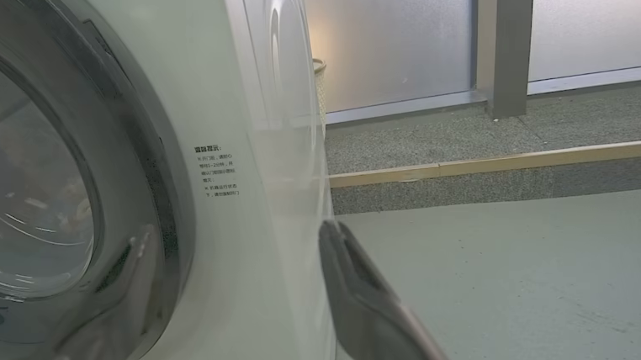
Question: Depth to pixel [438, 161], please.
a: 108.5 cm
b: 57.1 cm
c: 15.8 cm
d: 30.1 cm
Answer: a

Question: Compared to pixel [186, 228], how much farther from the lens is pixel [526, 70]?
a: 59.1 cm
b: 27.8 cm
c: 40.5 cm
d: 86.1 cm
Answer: d

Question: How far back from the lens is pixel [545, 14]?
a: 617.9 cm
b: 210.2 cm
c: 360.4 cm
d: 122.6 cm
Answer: d

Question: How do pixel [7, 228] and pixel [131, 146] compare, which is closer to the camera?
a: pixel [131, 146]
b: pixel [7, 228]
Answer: a

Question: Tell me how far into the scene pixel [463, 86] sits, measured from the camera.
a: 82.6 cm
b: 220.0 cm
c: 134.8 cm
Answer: c

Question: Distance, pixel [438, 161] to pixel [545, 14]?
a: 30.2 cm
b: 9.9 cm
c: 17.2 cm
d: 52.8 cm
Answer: d

